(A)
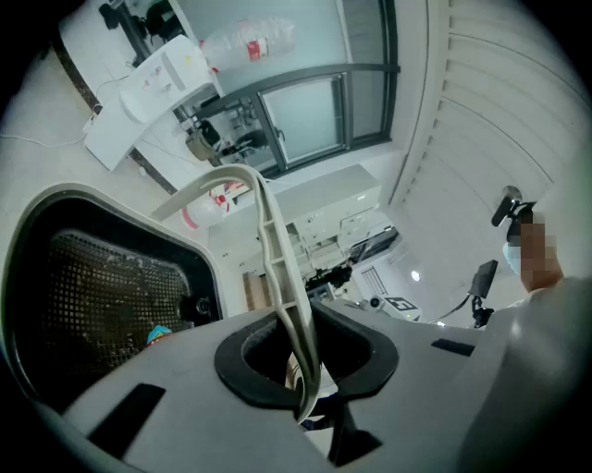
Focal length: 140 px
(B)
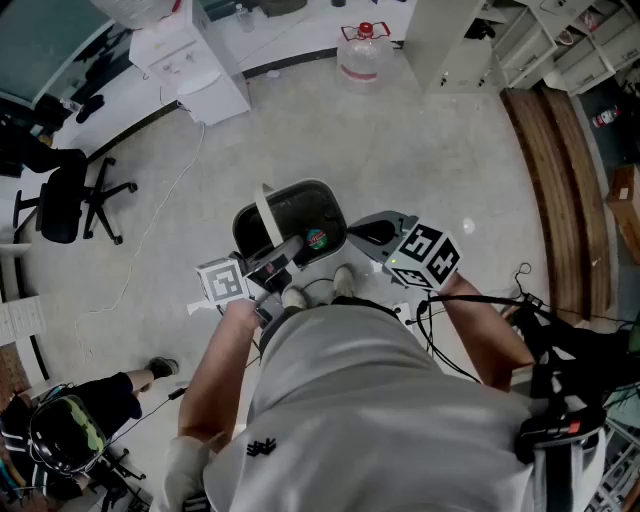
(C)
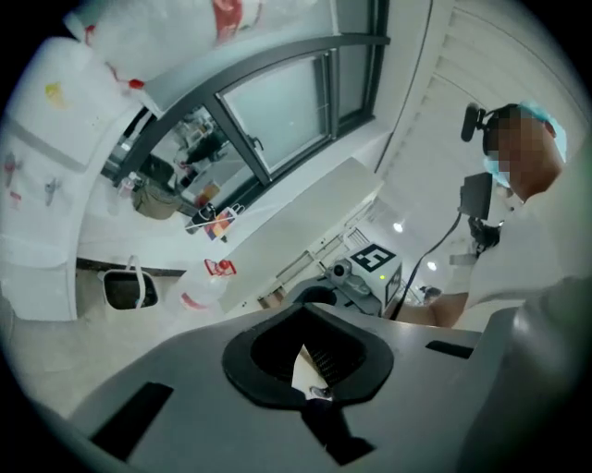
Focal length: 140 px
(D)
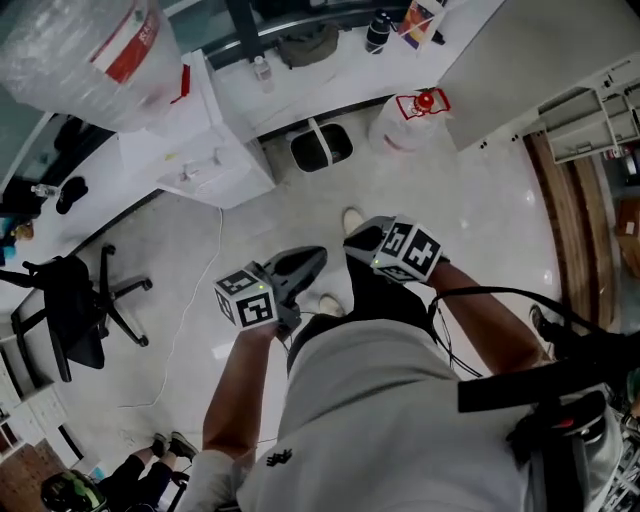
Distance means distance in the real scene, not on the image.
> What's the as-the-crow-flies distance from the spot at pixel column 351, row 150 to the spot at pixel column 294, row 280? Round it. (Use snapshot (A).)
6ft
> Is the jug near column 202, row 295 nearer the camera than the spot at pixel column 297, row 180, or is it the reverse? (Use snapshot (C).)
the jug near column 202, row 295
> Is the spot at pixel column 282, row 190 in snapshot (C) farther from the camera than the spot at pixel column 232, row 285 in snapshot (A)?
no
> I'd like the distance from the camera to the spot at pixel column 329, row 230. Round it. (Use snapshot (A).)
5ft
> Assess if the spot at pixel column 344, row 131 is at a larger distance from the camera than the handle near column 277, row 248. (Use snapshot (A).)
yes
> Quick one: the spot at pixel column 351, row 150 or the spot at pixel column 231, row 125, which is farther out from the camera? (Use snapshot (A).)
the spot at pixel column 351, row 150
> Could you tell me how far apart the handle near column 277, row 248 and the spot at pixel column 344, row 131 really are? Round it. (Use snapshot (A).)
5ft
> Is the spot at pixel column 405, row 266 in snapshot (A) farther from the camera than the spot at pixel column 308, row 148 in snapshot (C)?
yes
